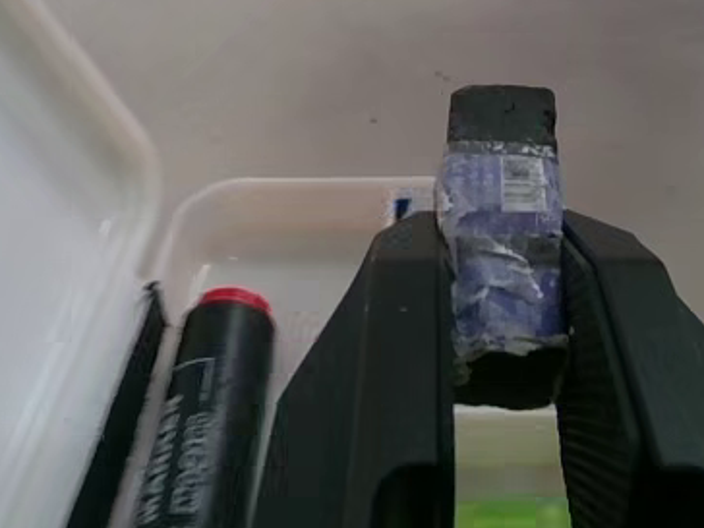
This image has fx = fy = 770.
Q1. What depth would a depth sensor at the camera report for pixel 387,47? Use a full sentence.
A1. The camera's distance to pixel 387,47 comes out to 22.2 cm.

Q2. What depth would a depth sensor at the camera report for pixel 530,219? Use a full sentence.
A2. The camera's distance to pixel 530,219 comes out to 8.6 cm.

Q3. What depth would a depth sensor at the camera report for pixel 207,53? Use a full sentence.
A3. The camera's distance to pixel 207,53 comes out to 22.8 cm.

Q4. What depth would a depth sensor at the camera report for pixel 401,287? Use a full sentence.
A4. The camera's distance to pixel 401,287 comes out to 7.5 cm.

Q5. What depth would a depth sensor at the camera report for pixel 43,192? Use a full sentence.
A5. The camera's distance to pixel 43,192 comes out to 16.0 cm.

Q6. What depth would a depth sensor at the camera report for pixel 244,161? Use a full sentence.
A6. The camera's distance to pixel 244,161 comes out to 18.7 cm.

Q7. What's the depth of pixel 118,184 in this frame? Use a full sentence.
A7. The z-distance from the camera to pixel 118,184 is 17.5 cm.

